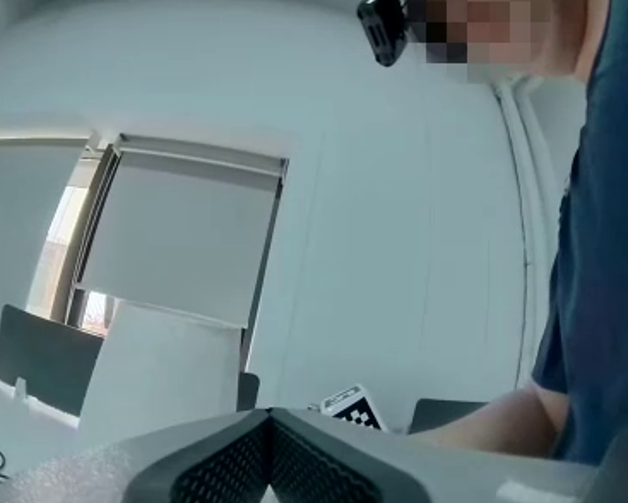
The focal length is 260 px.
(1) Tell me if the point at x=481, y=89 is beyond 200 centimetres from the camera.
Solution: nope
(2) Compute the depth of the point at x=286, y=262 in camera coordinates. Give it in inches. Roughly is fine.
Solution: I'd say 30 inches.
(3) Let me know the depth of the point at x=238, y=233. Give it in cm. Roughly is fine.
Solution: The depth is 93 centimetres.
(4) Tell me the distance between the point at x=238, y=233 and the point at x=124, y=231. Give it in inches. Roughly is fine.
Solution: I get 18 inches.
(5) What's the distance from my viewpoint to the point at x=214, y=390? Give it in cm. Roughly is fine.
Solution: Its depth is about 16 centimetres.
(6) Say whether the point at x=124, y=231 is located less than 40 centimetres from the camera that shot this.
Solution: nope
